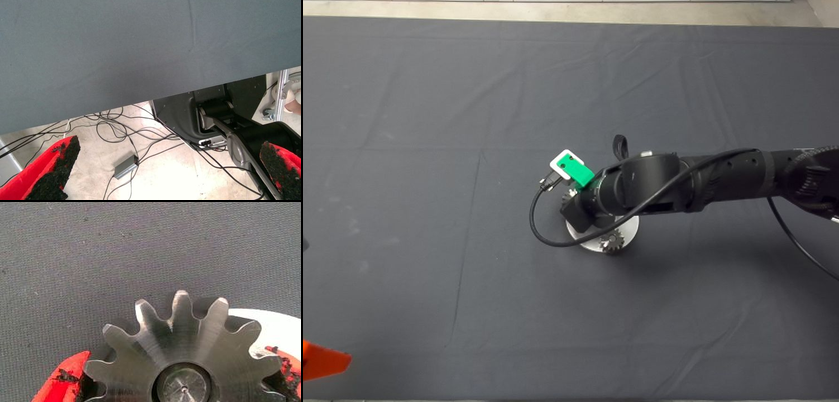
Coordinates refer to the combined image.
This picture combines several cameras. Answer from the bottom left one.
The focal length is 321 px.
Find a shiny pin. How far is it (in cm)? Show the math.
Position in the image: (186, 389)
Opposite edges: (154, 389), (210, 389)
Size in pixels = 210 - 154 = 56 px
True size ≈ 1.3 cm
Distance from the camera = focal length * true size / size in pixels = 321 * 1.3 / 56 = 7.5 cm
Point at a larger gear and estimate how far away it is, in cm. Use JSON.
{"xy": [130, 391], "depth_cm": 7.5}
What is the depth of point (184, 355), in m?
0.07
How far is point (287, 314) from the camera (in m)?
0.12
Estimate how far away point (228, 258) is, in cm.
12.2
